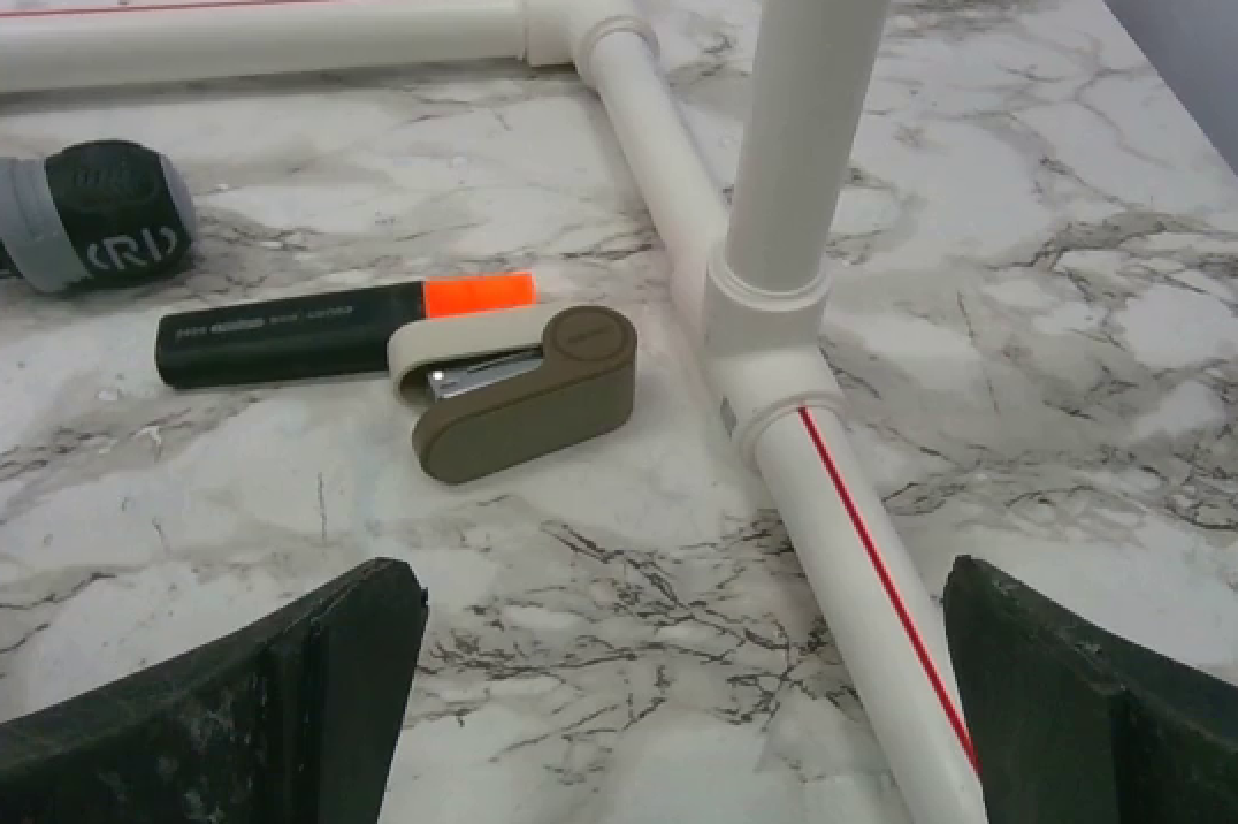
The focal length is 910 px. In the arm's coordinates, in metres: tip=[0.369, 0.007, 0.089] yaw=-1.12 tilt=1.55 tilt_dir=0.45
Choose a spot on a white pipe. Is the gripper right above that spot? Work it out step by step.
White pipe: pixel (24, 51)
Where the gripper would land: (656, 758)
Gap right in the picture ≈ -0.224 m
Gap up in the picture ≈ 0.223 m
Picture right, in the arm's axes = (cos(yaw), sin(yaw)) = (cos(-1.12), sin(-1.12)) = (0.436, -0.900)
Picture up, in the arm's axes = (-sin(yaw), cos(yaw)) = (0.900, 0.436)
Move = gap right * picture right + gap up * picture up = -0.224 * (0.436, -0.900) + 0.223 * (0.900, 0.436) = (0.103, 0.299) m
New position = tip + move = (0.369, 0.007) + (0.103, 0.299) = (0.472, 0.306) m
Length of the move = sqrt(0.103^2 + 0.299^2) = 0.316 m
Lined up (within 0.02 m)? 0.316 >= 0.02, so no
